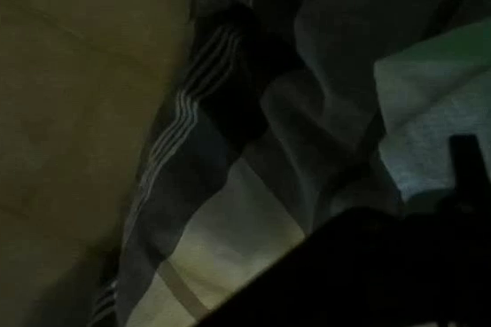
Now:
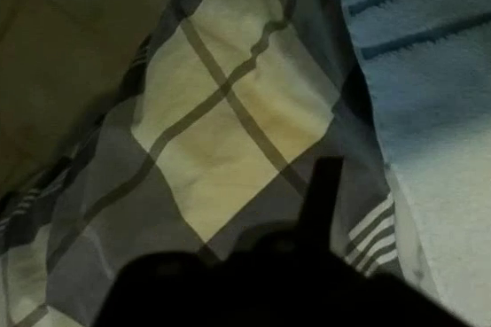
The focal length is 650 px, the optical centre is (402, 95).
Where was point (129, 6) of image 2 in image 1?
[67, 179]
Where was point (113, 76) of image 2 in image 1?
[61, 262]
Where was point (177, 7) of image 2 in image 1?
[148, 244]
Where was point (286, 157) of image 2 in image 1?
out of view
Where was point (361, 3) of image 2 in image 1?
hidden
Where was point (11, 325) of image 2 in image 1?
out of view
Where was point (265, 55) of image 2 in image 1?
hidden
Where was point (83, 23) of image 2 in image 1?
[15, 210]
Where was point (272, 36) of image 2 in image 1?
hidden
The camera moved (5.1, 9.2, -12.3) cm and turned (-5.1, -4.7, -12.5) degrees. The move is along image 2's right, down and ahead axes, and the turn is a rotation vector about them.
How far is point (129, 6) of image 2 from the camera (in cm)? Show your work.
Same point in image 1: (67, 179)
Lens distortion: small
With the camera's turn undone = (67, 179) rotated by (5.1, 4.7, 12.5) degrees = (129, 53)
Shift in y = 53 - 6 = 47 px
Pixels from centre = 53 - 95 = -42 px
Depth = (focal length × move down - pixels from centre × move ahead) / shift = (650 × 9.2 - (-42) × (-12.3)) / 47 = (5980 - 516.6) / 47 = 5463.4 / 47 = 116.2 cm
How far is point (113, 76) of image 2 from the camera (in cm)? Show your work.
Same point in image 1: (61, 262)
Lens distortion: small
With the camera's turn undone = (61, 262) rotated by (5.1, 4.7, 12.5) degrees = (110, 129)
Shift in y = 129 - 76 = 53 px
Pixels from centre = 129 - 95 = 34 px
Depth = (focal length × move down - pixels from centre × move ahead) / shift = (650 × 9.2 - 34 × (-12.3)) / 53 = (5980 - (-418.2)) / 53 = 6398.2 / 53 = 120.7 cm
